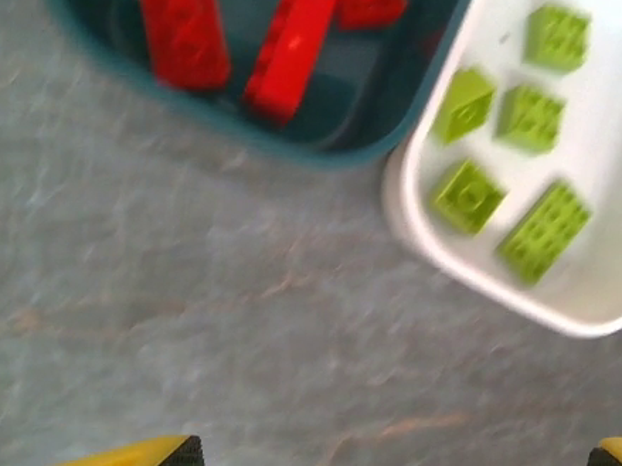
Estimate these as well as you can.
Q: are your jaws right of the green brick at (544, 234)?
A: Nope
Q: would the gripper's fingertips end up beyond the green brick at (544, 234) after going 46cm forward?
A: Yep
